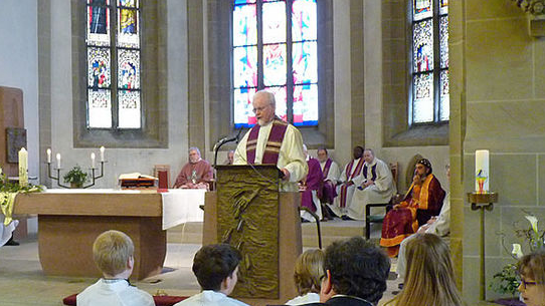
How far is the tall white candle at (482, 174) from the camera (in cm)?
566.0
